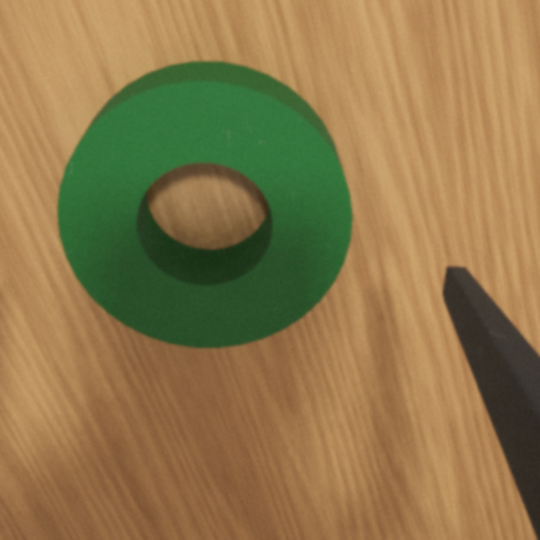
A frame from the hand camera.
In the wrist camera view, aligning the jaws with the spot at (403, 382) takes a move of 0.058m to the right and 0.072m down.
For alignment with the spot at (515, 239), the direction of travel is right.
Along the tool axis, the roll of tape at (184, 275) sits beyond the tool tip by 0.047m.
Depth-wise, along the approach, the spot at (403, 382) lies in front of the fingers by 0.062m.
Moving straight along its axis, the tool tip reaches the level of the spot at (515, 239) after 0.063m.
